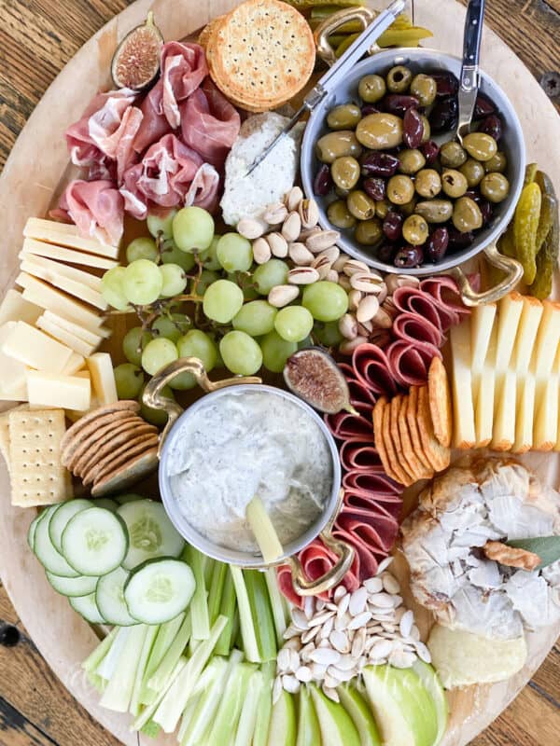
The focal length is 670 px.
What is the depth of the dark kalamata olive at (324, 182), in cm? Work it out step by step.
Opposite edges: (323, 164), (323, 197)
Actual size ≈ 2.2 cm
Size in the image = 197 - 164 = 33 px
Distance from the camera = focal length * actual size / size in the image = 670 * 2.2 / 33 = 44.7 cm
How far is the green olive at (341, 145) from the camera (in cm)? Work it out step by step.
Opposite edges: (316, 147), (360, 147)
Actual size ≈ 3.0 cm
Size in the image = 360 - 316 = 44 px
Distance from the camera = focal length * actual size / size in the image = 670 * 3.0 / 44 = 45.7 cm
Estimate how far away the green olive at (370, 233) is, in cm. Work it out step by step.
Opposite edges: (354, 232), (382, 232)
Actual size ≈ 1.9 cm
Size in the image = 382 - 354 = 28 px
Distance from the camera = focal length * actual size / size in the image = 670 * 1.9 / 28 = 45.5 cm
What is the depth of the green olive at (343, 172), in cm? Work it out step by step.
Opposite edges: (346, 156), (346, 192)
Actual size ≈ 2.4 cm
Size in the image = 192 - 156 = 36 px
Distance from the camera = focal length * actual size / size in the image = 670 * 2.4 / 36 = 44.7 cm
